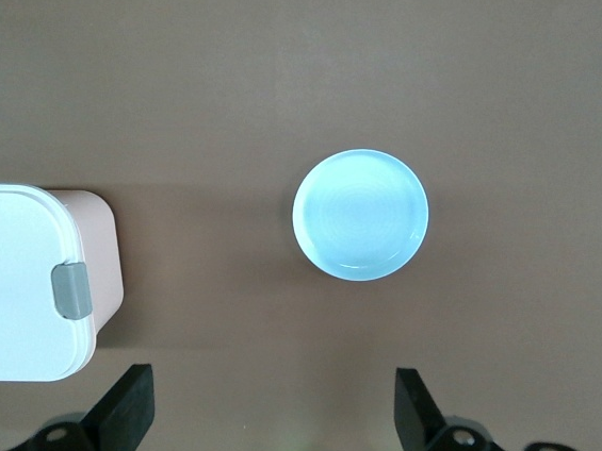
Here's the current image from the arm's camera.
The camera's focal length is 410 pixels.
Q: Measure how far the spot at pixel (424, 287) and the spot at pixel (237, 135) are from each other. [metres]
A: approximately 0.344 m
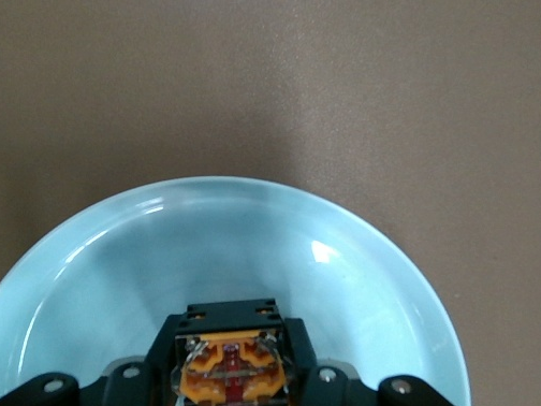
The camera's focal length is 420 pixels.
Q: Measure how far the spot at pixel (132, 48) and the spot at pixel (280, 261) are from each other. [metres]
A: approximately 0.095 m
